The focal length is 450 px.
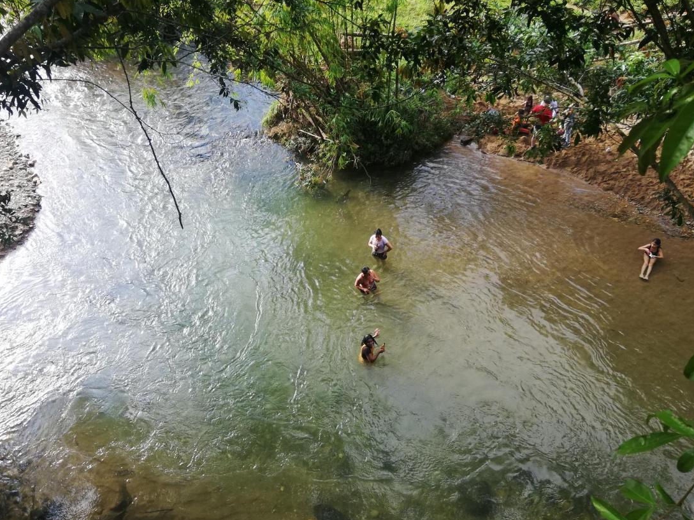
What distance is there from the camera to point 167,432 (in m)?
6.37

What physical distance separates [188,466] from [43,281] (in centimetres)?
544

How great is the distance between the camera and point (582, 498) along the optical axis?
535 centimetres

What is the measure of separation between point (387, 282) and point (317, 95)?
465cm

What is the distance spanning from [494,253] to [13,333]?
897cm

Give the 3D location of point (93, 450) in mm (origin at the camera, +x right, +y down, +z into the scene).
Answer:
(-3489, 2638, 6181)

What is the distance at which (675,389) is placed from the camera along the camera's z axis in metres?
6.28

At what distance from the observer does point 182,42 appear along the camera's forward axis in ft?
16.5

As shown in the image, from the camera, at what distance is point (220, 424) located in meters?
6.41

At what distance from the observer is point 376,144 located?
433 inches

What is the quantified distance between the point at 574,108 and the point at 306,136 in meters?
8.44

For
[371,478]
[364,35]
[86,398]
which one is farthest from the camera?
[86,398]

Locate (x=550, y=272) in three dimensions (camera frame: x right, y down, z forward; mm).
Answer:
(3718, 235, 8246)

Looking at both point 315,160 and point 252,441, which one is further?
point 315,160

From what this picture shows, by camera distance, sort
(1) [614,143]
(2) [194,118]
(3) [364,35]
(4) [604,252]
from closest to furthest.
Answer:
1. (3) [364,35]
2. (4) [604,252]
3. (1) [614,143]
4. (2) [194,118]

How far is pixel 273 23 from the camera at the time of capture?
8691 mm

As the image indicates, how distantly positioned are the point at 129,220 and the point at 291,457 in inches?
269

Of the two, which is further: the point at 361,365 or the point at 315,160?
the point at 315,160

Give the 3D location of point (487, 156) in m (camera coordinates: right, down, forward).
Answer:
(3.52, -2.60, 11.39)

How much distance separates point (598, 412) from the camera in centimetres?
618

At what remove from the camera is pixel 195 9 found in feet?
14.6

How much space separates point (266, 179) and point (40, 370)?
6360mm

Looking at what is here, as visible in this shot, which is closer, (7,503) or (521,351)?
(7,503)
